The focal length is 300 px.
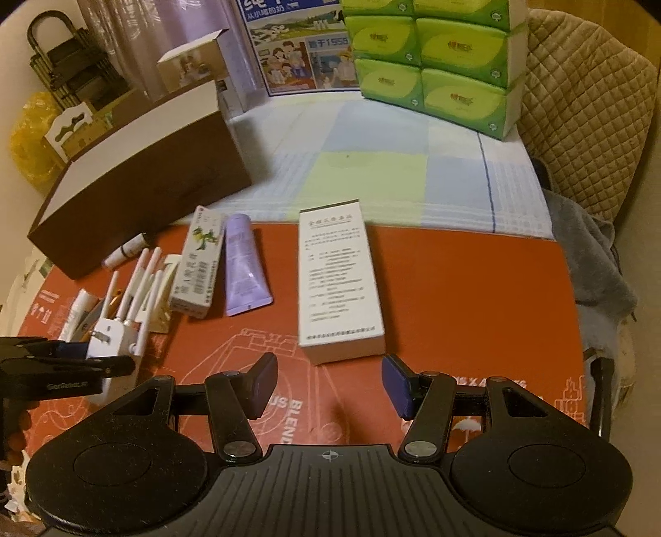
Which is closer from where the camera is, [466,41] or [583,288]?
[466,41]

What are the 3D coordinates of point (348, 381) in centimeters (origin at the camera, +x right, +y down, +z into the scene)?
(1.4, 7.1, 22.5)

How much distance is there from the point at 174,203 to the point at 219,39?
1.162ft

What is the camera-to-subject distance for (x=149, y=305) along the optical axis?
263 mm

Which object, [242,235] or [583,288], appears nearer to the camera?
[242,235]

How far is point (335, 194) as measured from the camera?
0.34 metres

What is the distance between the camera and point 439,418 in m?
0.07

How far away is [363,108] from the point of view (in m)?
0.46

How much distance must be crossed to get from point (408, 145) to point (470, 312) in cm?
25.3

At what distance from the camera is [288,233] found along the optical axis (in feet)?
1.07

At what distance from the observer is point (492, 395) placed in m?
0.07

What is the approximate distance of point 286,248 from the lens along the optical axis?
31.6 cm

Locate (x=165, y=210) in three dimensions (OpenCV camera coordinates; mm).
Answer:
(-218, -101, 363)

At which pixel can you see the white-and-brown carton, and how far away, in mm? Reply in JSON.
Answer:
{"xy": [339, 285], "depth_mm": 232}

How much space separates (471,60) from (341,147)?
222mm

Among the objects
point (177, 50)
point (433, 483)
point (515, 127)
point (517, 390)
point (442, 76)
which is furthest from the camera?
point (177, 50)

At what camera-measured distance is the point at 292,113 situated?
49.5 centimetres

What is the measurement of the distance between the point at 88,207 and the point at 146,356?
8.47 inches
